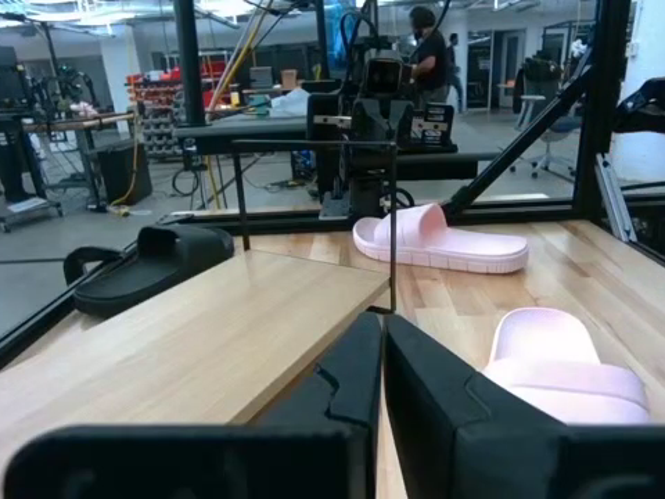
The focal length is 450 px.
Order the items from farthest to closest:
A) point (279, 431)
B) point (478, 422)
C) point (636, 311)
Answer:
point (636, 311)
point (478, 422)
point (279, 431)

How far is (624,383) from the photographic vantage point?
0.274 meters

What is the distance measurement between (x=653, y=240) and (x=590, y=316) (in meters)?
0.384

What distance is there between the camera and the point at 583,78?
68.3 cm

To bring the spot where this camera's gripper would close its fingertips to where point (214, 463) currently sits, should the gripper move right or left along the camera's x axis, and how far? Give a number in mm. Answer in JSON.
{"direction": "left", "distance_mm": 21}

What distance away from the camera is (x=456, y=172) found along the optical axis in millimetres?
769

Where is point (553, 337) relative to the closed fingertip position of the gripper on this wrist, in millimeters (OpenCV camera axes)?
(162, 49, 239)

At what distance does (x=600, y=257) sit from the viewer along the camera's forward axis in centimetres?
60.1

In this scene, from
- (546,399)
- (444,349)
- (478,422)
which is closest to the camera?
(478,422)

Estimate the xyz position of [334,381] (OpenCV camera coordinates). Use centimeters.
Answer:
(0.0, 2.1, 7.0)

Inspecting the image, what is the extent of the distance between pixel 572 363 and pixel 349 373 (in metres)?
0.273

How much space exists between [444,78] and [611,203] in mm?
348

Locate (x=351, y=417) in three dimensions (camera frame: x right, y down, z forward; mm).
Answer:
(2, 22, 59)

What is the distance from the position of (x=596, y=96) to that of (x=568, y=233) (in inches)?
8.52

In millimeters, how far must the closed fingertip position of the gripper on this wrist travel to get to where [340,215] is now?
668

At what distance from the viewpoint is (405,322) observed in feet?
0.323

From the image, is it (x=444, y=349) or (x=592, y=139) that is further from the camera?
(x=592, y=139)

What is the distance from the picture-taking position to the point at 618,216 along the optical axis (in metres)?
0.682

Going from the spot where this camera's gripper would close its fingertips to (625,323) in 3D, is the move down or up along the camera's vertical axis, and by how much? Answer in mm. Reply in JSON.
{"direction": "down", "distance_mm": 58}

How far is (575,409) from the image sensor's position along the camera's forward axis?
26.3 cm

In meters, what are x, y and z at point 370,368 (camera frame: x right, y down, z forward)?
(0.006, 0.020, 0.075)

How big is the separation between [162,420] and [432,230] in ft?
1.469

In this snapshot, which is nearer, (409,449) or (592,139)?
(409,449)

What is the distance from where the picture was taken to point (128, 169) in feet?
11.872

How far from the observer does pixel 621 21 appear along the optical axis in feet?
2.087

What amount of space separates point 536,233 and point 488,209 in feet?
0.378

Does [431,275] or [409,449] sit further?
[431,275]
